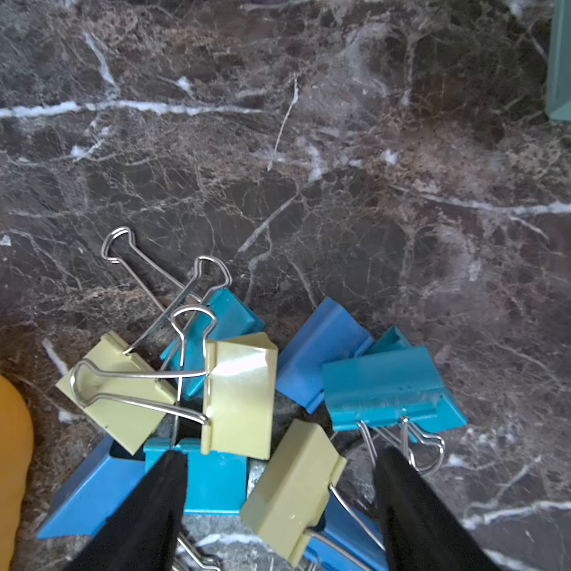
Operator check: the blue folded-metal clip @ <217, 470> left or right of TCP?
left

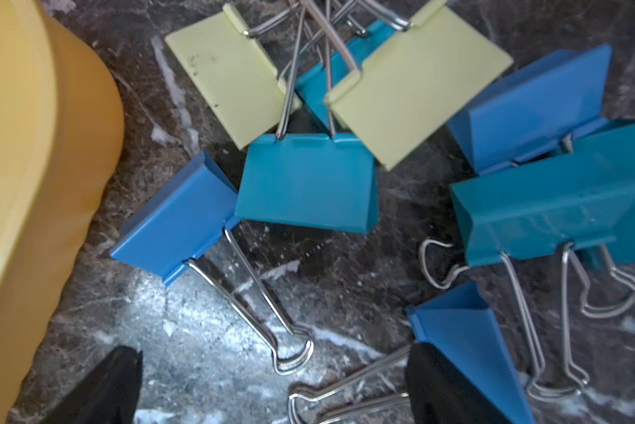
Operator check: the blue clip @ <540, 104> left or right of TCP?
right

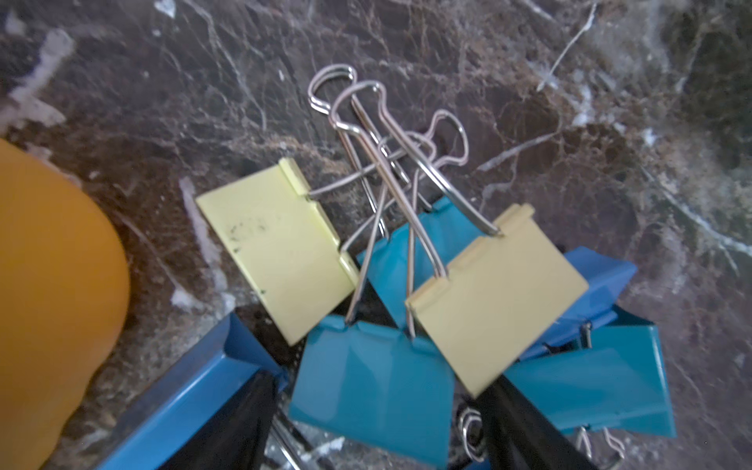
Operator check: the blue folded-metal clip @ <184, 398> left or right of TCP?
left

